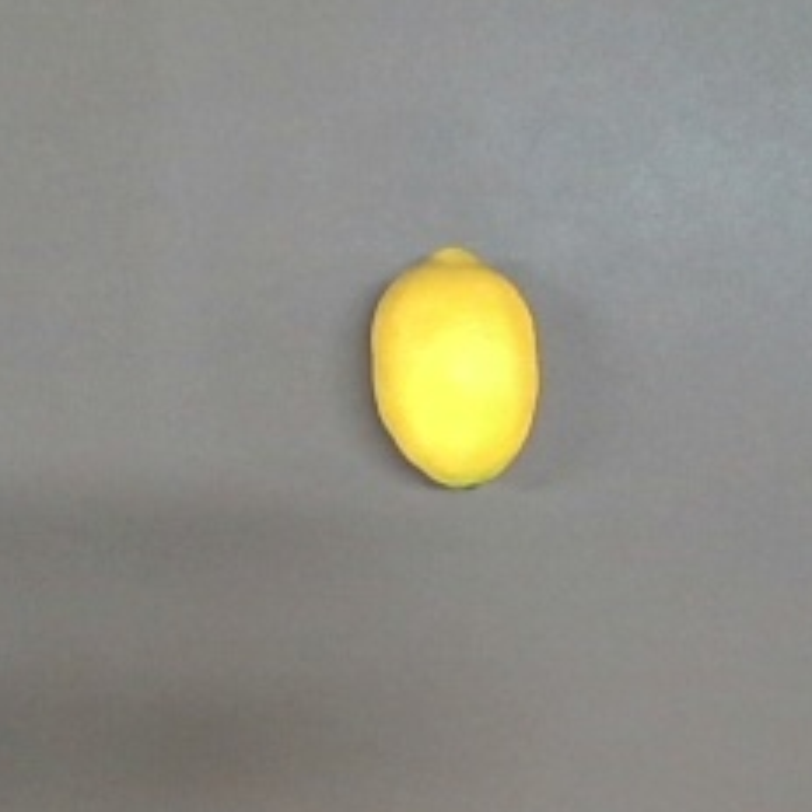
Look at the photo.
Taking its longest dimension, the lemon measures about 4 inches.
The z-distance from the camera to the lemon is 20 inches.
